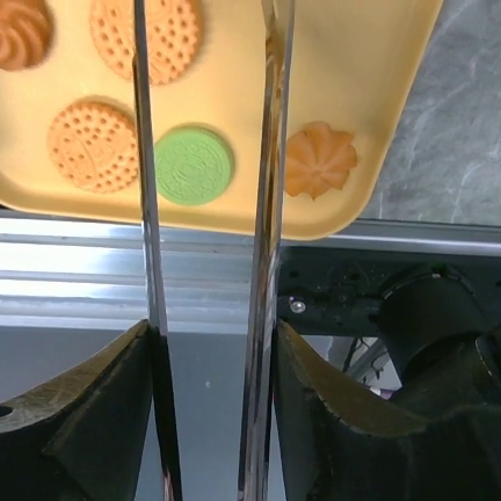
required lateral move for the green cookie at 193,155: left
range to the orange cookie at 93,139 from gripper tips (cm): 13.5
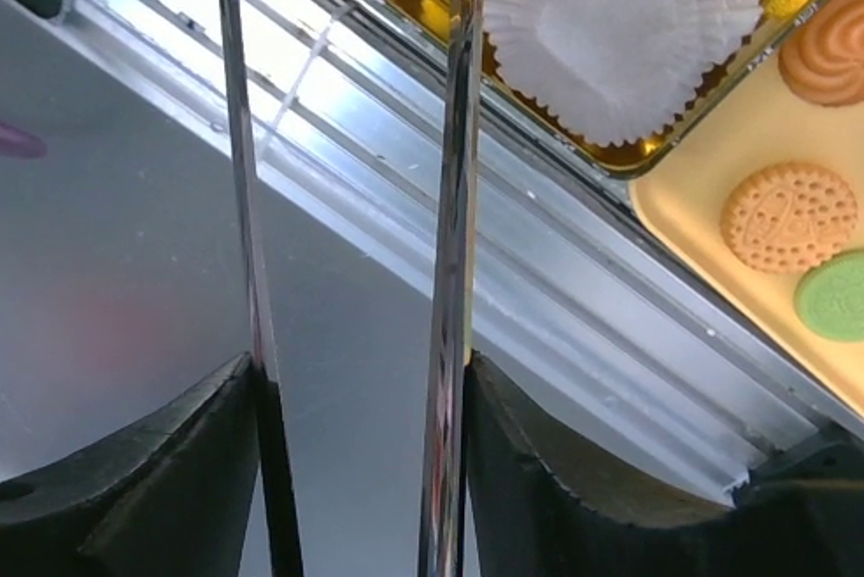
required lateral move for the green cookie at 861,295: right
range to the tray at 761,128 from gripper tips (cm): 20.6
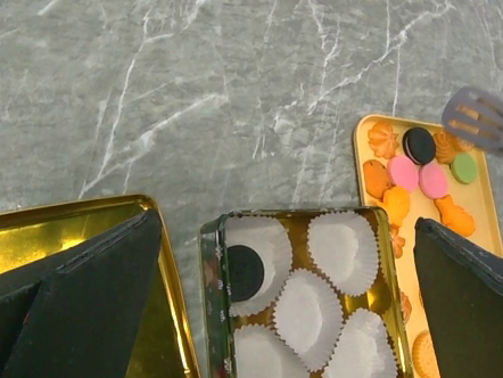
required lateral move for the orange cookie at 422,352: right
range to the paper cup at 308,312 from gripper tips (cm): 26.8
